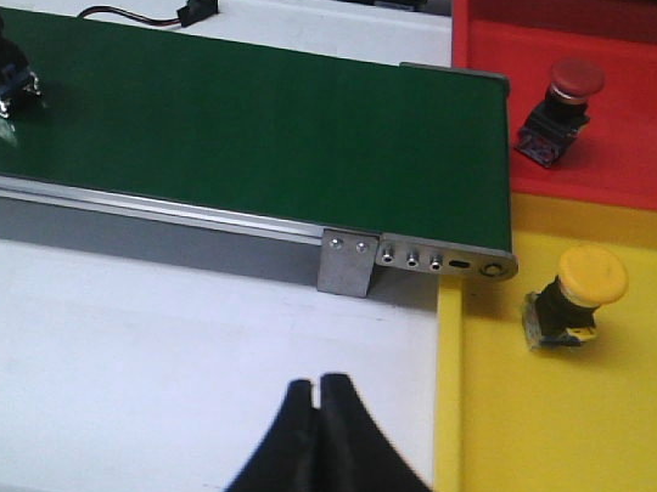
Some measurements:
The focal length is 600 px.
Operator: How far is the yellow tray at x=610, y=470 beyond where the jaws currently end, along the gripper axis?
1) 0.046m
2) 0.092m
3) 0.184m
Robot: 3
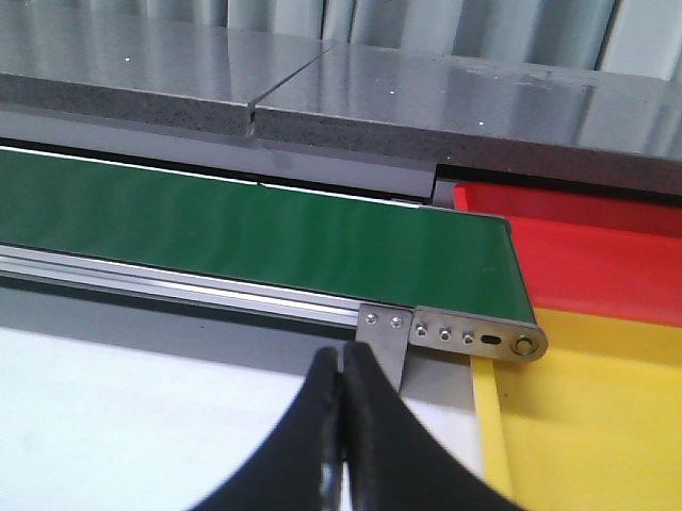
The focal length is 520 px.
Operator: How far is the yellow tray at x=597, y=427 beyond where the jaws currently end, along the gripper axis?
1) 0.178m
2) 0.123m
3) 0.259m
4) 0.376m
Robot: 1
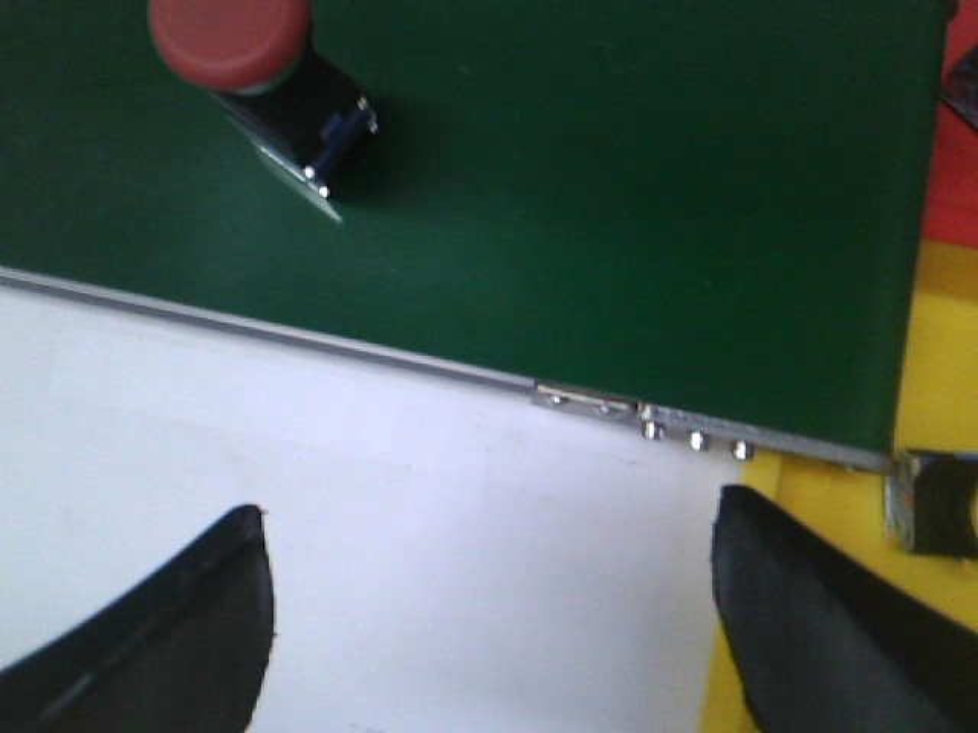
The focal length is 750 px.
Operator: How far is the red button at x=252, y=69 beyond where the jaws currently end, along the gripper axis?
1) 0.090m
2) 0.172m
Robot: 1
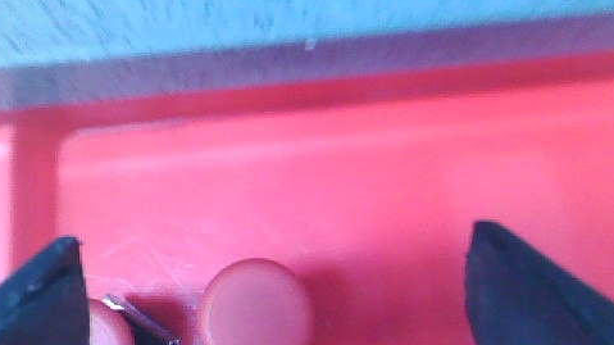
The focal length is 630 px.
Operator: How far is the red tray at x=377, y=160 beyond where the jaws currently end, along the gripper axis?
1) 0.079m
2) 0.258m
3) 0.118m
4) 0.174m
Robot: 4
